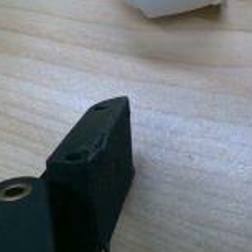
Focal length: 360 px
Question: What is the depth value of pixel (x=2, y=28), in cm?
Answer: 14.5

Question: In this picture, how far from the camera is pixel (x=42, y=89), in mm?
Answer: 130

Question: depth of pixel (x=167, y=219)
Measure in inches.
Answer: 4.0

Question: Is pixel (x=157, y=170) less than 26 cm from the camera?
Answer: Yep

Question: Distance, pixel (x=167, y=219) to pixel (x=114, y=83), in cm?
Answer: 5.0

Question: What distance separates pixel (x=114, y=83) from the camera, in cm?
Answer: 12.6

